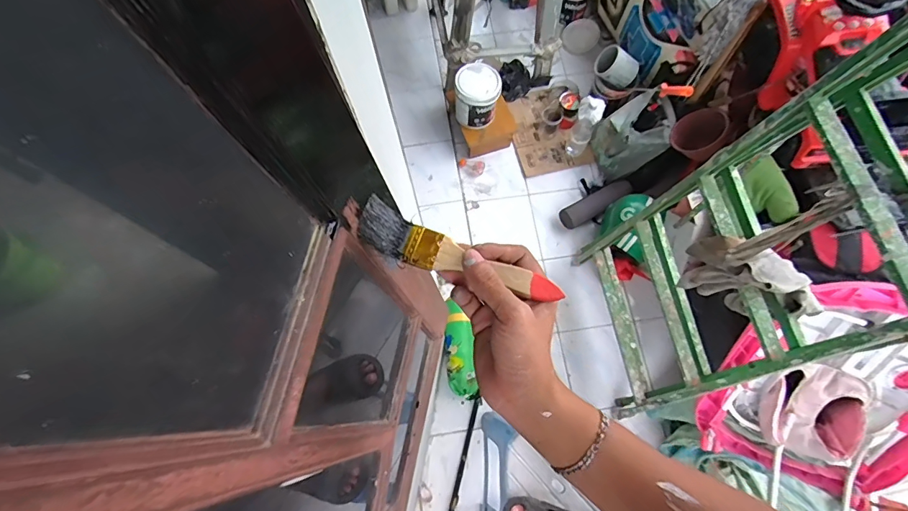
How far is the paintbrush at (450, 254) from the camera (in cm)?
34.7
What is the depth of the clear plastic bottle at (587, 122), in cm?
185.1
